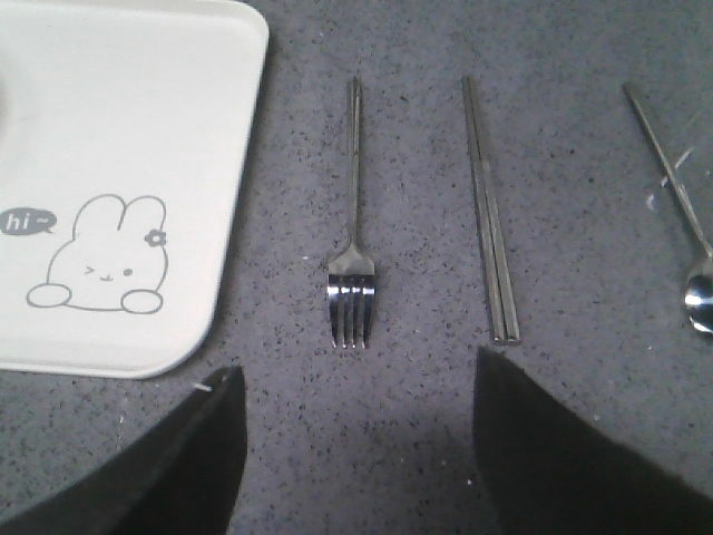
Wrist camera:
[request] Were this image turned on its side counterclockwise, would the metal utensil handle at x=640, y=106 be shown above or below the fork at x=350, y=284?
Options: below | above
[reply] above
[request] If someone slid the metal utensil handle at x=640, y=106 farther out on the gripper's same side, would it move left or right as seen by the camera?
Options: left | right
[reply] right
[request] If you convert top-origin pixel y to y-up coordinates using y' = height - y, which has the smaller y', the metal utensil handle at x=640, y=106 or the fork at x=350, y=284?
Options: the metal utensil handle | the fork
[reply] the fork
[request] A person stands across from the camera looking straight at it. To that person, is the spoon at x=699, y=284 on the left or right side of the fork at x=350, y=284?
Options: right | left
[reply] left
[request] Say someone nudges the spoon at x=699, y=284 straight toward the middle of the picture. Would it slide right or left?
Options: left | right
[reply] left
